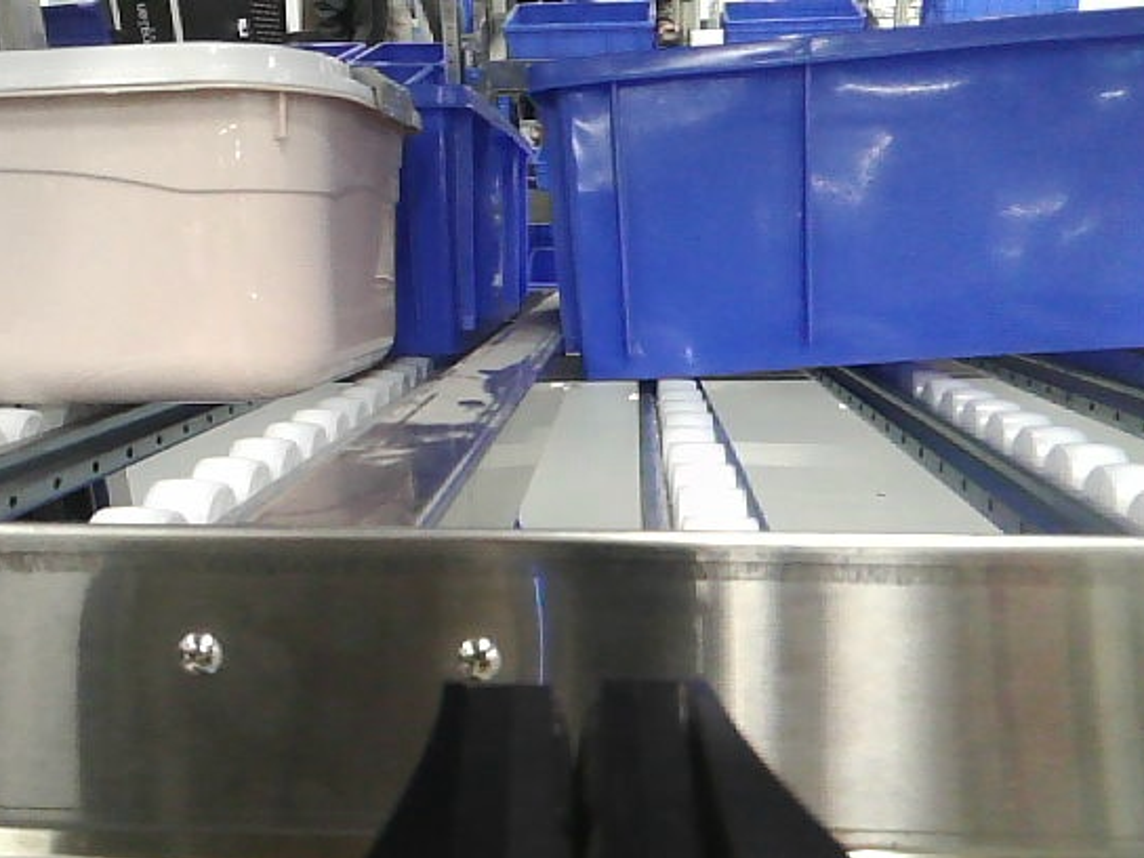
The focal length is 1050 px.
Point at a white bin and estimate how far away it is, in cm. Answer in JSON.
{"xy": [133, 221], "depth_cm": 44.8}
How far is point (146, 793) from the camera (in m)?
0.223
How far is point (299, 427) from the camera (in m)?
0.438
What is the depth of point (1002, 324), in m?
0.567
